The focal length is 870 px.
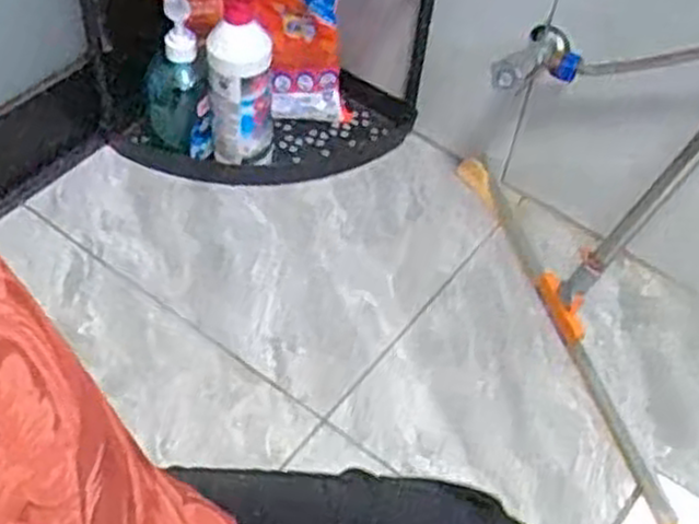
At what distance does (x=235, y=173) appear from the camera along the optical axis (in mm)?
930

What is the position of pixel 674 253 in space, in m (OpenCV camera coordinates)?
(0.331, -0.009, 0.885)

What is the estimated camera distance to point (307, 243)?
89.7 centimetres

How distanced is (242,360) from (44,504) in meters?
0.638

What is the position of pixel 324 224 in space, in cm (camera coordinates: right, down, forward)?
(-2.6, -3.9, 91.3)

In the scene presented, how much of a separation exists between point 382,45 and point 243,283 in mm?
291

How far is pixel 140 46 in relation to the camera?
0.867 m

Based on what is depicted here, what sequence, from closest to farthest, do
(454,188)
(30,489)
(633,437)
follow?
1. (30,489)
2. (633,437)
3. (454,188)

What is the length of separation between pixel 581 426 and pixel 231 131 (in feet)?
1.468

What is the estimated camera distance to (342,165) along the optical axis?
3.259ft

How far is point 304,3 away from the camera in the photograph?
888 millimetres

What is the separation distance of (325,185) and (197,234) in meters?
0.146

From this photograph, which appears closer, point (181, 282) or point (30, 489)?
point (30, 489)

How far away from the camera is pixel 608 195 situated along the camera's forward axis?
91.5cm

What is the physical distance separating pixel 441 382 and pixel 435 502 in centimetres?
50.3

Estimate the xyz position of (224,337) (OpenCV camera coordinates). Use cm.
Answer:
(-11.7, 7.1, 82.0)

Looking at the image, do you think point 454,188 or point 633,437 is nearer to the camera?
point 633,437

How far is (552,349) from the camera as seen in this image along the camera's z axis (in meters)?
0.832

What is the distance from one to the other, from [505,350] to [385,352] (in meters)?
0.117

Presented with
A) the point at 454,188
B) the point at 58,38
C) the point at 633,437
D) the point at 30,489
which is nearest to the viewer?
the point at 30,489

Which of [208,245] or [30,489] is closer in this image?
[30,489]

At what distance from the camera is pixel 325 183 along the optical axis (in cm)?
93.8

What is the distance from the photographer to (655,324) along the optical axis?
2.890ft
